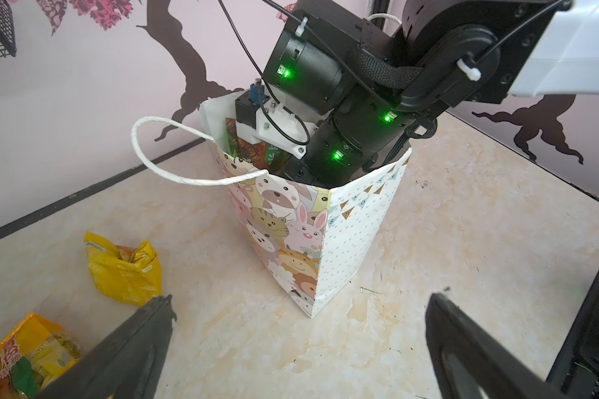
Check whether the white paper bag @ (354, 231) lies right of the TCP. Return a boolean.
true
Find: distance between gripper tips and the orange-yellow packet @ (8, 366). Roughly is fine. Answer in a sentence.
From the fingertips, the distance to the orange-yellow packet @ (8, 366) comes to 0.45 m.
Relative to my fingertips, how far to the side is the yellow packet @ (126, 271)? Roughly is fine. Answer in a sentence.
The TCP must translate sideways to align with the yellow packet @ (126, 271), by 0.24 m left.
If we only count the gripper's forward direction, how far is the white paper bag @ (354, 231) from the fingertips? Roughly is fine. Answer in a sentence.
The approach-axis offset between the TCP and the white paper bag @ (354, 231) is 0.16 m.
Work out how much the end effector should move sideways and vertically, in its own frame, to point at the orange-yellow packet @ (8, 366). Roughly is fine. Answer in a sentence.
The sideways and vertical offset from the gripper's axis to the orange-yellow packet @ (8, 366) is 0.34 m left and 0.26 m down.
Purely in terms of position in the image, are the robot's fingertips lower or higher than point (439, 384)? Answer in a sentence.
In the image, the robot's fingertips appear higher than point (439, 384).
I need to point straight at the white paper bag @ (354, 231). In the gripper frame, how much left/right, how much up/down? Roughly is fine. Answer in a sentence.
In the tool frame, pointing the fingers straight at the white paper bag @ (354, 231) calls for a shift of 0.07 m right and 0.10 m down.
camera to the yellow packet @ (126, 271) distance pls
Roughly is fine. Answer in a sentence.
The camera sees the yellow packet @ (126, 271) at a depth of 0.38 m.
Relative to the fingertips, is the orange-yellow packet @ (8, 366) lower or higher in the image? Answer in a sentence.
In the image, the orange-yellow packet @ (8, 366) appears lower than the fingertips.
